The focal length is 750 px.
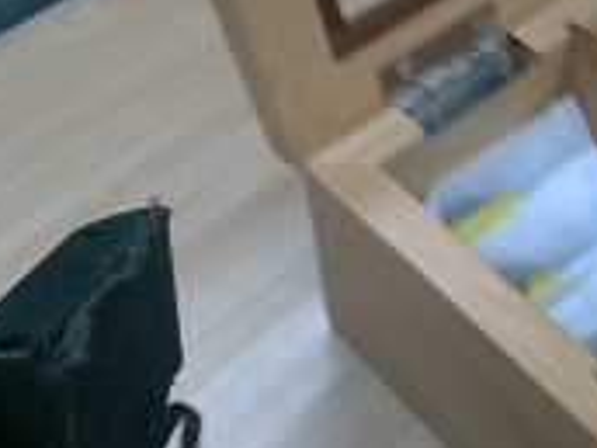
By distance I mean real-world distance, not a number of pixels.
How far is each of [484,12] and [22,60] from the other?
0.681 ft

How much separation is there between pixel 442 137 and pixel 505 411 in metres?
0.066

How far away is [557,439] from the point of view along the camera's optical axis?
0.460 ft

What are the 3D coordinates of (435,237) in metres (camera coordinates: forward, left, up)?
(0.155, -0.029, -0.003)

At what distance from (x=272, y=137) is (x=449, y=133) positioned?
4.3 cm

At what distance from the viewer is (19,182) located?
0.282 meters

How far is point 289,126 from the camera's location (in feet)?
0.556

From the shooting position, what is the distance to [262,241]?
25.3cm

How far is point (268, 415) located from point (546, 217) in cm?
9.6

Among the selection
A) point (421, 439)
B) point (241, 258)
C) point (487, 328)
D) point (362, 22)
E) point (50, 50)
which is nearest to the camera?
point (487, 328)

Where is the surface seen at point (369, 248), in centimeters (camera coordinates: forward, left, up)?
(16.8, -1.6, -0.6)

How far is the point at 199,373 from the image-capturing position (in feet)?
0.744

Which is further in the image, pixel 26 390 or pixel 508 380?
pixel 508 380

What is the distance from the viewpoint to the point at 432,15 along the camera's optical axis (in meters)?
0.180

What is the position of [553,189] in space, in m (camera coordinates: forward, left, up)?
(0.189, -0.066, 0.009)

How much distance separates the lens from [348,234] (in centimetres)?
17.4

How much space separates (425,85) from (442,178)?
24 mm

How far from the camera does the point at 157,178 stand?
0.275 metres

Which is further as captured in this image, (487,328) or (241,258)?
(241,258)

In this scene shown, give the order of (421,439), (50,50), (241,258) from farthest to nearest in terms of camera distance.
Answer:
(50,50), (241,258), (421,439)

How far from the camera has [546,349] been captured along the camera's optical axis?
137 mm

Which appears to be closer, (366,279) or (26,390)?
(26,390)

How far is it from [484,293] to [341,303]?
67 millimetres
